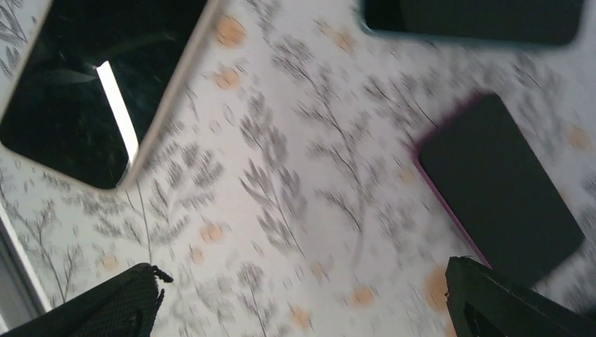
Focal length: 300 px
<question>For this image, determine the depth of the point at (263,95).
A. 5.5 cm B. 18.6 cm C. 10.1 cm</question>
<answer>B</answer>
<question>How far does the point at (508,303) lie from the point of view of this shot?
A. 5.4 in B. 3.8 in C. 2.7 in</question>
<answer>C</answer>
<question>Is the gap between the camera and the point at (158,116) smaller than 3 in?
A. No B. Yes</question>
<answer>A</answer>
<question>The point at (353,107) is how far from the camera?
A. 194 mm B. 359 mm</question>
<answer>A</answer>
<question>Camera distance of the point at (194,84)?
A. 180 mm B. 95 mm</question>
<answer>A</answer>
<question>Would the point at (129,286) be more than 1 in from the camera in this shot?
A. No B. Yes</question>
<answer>B</answer>
